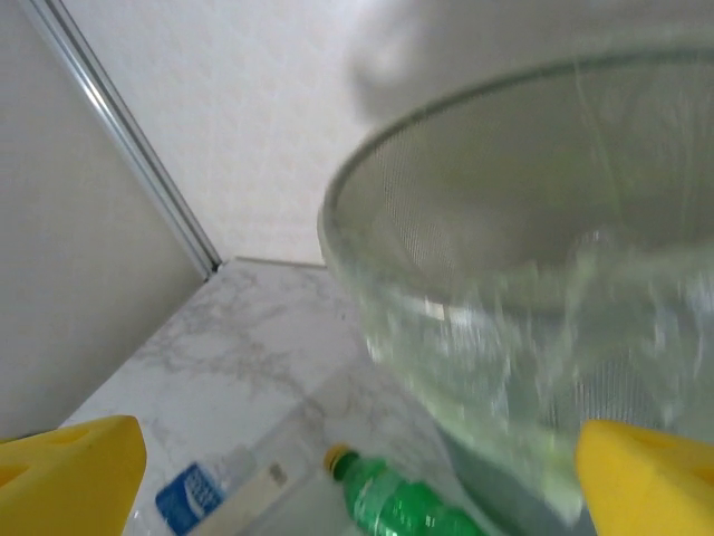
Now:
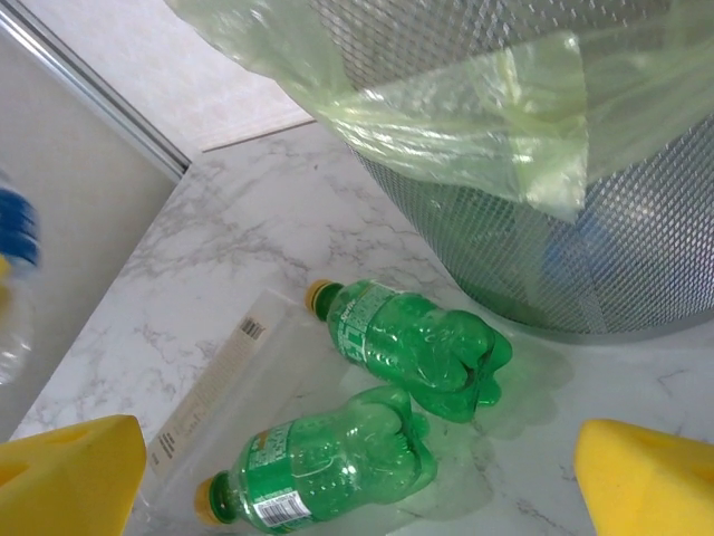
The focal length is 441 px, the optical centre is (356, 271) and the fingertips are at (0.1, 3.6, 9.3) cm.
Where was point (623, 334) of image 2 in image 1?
out of view
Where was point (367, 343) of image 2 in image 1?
[380, 521]
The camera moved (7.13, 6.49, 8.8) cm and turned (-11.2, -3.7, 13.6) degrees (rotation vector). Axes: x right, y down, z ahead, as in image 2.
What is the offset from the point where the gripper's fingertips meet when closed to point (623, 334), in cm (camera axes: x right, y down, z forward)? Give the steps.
Match in image 1: out of view, so can't triangulate
Depth ≈ 23.5 cm
Right of the camera ≈ 14.4 cm
Down from the camera ≈ 3.4 cm
From the fingertips = (right, down, depth) − fingertips = (14.4, 3.4, 23.5) − (0.1, 3.6, 9.3) = (14.3, -0.2, 14.2) cm
Between the fingers? no
